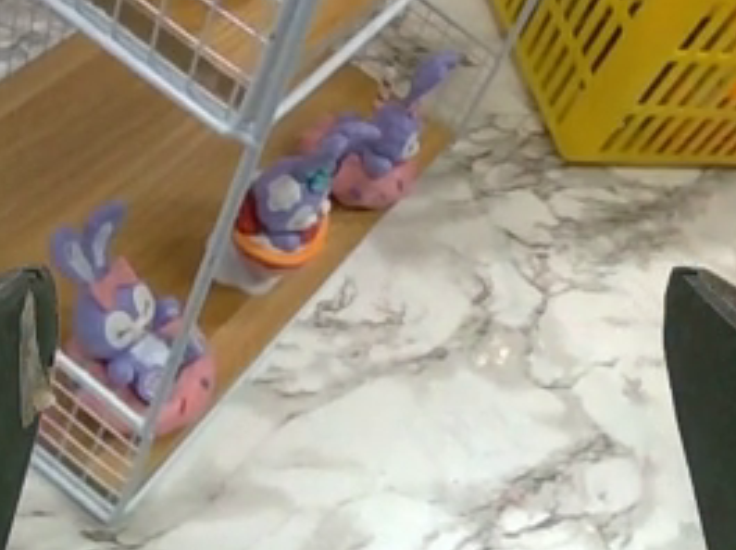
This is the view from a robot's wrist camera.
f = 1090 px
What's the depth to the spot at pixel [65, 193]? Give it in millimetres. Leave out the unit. 518
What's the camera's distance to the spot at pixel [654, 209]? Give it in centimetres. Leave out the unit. 66.7
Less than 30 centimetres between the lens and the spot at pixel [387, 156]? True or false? False
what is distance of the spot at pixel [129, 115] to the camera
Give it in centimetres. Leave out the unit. 55.7
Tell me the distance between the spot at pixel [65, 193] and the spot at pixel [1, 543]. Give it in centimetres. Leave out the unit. 40.0
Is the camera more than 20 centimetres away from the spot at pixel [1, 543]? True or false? False
